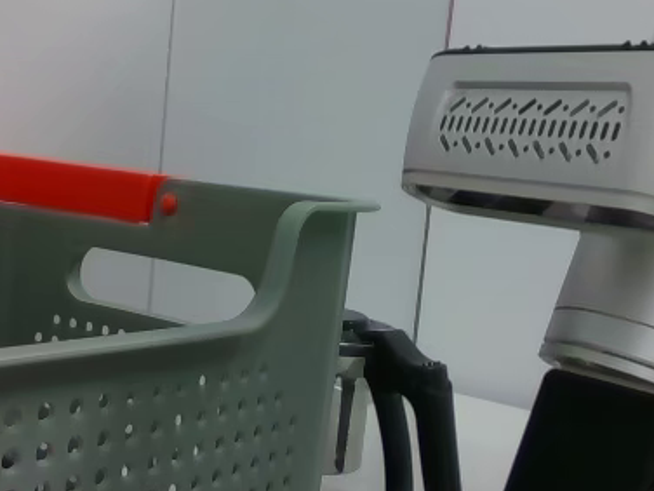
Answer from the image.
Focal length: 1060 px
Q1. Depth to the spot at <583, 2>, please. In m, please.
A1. 0.909 m

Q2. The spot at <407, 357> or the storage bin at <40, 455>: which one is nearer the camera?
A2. the storage bin at <40, 455>

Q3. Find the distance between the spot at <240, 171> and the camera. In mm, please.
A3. 733 mm

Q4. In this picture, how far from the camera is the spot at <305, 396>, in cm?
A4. 36.0 cm

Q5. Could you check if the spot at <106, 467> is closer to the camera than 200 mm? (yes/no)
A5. no

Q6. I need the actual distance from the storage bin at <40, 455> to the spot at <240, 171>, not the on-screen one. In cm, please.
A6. 48.4 cm

